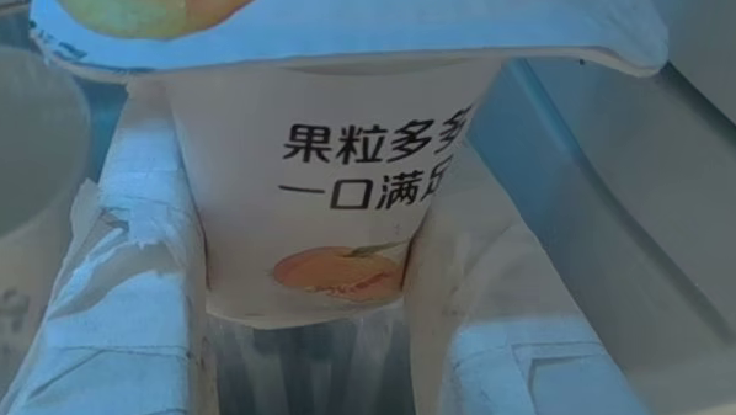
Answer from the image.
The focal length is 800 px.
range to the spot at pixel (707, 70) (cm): 14
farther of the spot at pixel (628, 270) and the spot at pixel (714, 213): spot at pixel (628, 270)
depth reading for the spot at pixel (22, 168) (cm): 20
